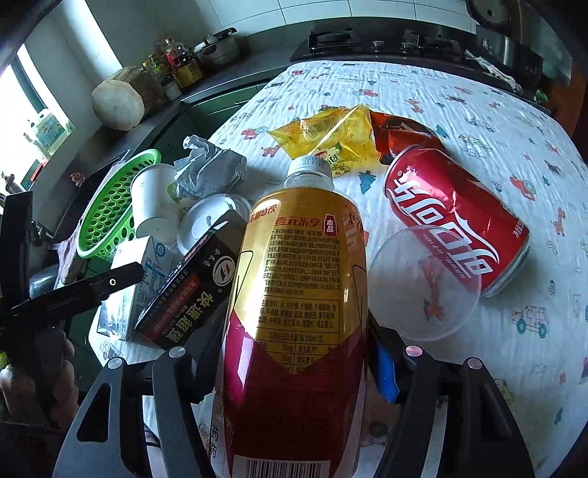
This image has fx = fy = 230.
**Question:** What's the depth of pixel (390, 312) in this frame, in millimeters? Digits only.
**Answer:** 147

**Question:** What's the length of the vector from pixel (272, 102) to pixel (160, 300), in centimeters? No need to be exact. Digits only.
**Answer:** 38

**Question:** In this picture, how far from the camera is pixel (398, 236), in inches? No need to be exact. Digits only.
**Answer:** 7

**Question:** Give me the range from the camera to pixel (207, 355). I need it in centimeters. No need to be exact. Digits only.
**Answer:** 8

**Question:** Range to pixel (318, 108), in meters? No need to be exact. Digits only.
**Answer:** 0.30

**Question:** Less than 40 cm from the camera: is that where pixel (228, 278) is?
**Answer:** Yes

